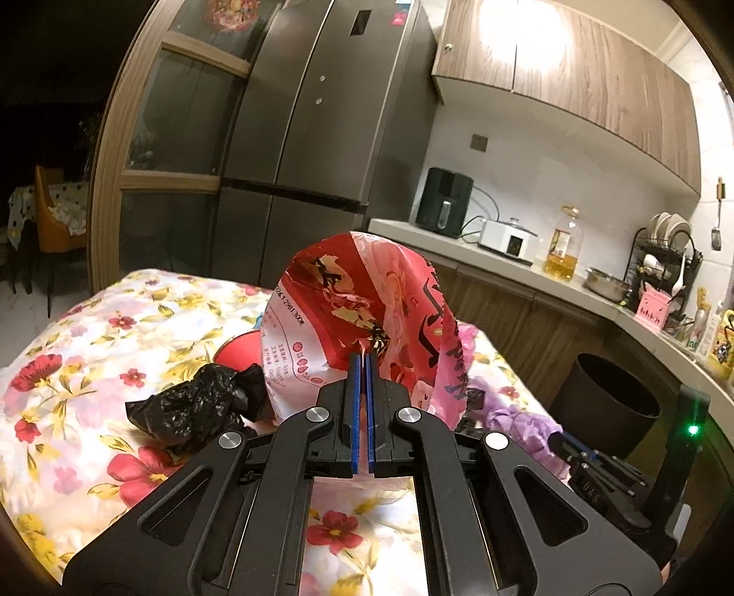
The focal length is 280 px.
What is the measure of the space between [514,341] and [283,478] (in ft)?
3.302

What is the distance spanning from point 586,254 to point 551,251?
334mm

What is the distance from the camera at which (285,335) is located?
152mm

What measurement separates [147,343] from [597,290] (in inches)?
60.86

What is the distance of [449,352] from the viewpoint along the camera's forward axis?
12.3cm

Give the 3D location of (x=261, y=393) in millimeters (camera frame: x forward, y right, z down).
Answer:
(179, -72, 72)

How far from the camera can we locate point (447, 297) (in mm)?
949

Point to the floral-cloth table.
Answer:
(91, 349)

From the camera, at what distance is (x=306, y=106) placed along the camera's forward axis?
0.848 meters

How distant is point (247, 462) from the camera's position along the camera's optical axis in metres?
0.065

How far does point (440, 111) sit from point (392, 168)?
68.0cm

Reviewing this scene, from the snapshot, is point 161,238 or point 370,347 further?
point 161,238

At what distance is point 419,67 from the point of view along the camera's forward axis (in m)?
0.859

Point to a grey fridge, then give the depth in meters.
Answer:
(312,137), 0.868 meters

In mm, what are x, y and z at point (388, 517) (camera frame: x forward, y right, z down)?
(165, 19, 177)

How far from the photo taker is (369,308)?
0.476 feet

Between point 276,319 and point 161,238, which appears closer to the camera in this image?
point 276,319

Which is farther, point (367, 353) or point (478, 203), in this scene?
point (478, 203)

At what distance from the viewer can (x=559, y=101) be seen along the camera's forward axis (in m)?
0.755

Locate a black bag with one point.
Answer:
[197, 403]
